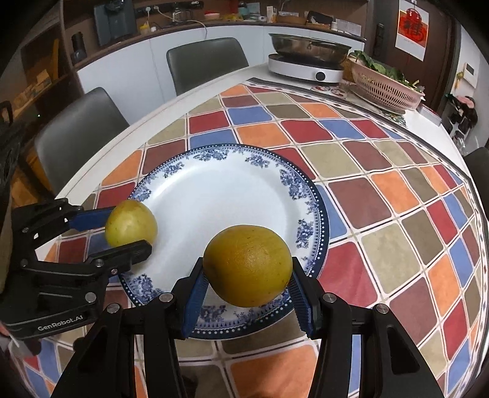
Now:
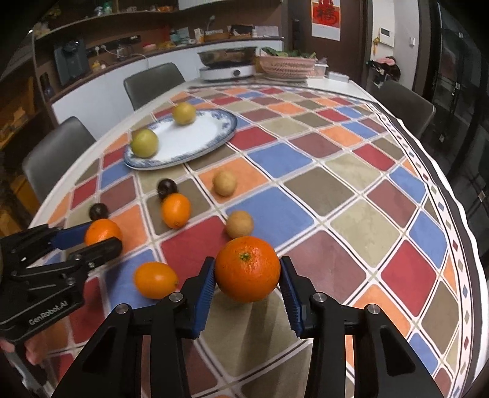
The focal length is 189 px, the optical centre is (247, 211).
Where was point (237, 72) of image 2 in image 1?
[321, 75]
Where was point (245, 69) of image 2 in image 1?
[331, 74]
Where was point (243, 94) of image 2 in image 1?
[328, 121]
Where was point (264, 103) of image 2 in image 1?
[365, 161]
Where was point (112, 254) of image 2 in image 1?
moved
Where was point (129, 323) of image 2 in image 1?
on the gripper
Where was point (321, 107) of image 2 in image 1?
[431, 194]
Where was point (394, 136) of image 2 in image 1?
[481, 267]
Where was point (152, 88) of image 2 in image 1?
[203, 66]
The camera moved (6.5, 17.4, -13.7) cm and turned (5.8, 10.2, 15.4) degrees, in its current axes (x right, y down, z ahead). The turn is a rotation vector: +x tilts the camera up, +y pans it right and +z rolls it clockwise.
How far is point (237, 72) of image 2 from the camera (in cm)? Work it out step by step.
Match in image 1: (321, 75)
Lens distortion: too large to triangulate
Depth ≈ 57.5 cm
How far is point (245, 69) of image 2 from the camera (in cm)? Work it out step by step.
Match in image 1: (331, 74)
Lens distortion: too large to triangulate
Depth ≈ 58.7 cm
